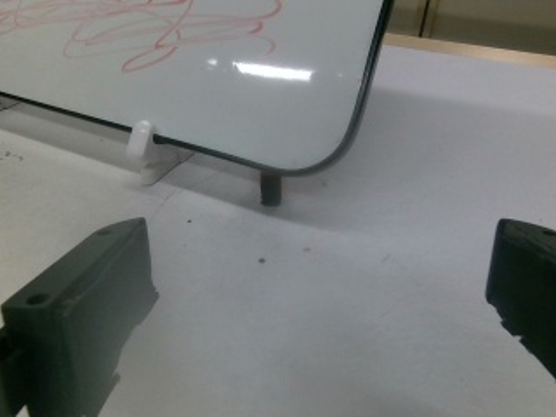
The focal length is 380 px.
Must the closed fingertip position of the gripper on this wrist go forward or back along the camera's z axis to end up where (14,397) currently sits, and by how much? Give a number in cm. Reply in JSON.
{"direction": "back", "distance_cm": 5.2}

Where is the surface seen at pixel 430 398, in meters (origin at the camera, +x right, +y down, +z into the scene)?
(0.052, 0.065, 0.127)

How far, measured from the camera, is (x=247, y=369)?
0.448ft

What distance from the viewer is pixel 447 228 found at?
0.18m

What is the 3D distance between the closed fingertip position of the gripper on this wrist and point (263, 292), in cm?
5.9

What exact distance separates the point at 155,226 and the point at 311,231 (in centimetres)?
7.9

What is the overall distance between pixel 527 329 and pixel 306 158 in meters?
0.11

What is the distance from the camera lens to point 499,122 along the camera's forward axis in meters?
0.26

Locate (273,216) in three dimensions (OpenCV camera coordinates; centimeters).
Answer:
(-0.2, 0.4, 19.4)

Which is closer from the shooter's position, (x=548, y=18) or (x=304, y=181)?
(x=304, y=181)

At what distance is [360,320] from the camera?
0.491 feet

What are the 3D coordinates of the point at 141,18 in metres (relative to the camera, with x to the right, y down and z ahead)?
(-0.076, -0.106, 0.210)

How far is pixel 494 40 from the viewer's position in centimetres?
127.7

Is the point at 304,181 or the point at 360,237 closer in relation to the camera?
the point at 360,237

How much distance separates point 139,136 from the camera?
201 millimetres

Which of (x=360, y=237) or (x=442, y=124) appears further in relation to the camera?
(x=442, y=124)

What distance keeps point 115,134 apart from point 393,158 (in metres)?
0.18

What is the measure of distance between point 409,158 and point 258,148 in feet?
0.33

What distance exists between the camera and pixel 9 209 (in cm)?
20.4

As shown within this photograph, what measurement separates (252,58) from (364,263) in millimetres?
112

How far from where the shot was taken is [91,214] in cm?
20.0

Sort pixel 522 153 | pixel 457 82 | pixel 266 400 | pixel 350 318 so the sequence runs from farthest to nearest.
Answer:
1. pixel 457 82
2. pixel 522 153
3. pixel 350 318
4. pixel 266 400

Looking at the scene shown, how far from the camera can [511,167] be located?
0.723 ft

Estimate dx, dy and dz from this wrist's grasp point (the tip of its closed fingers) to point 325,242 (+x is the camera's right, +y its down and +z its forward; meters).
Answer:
(0.012, 0.010, 0.069)

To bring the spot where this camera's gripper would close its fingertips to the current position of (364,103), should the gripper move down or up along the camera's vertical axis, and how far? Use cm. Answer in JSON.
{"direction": "up", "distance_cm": 5.3}

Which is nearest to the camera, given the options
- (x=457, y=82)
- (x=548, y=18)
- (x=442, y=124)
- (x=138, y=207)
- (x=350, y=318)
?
(x=350, y=318)

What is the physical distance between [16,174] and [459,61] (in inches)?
14.04
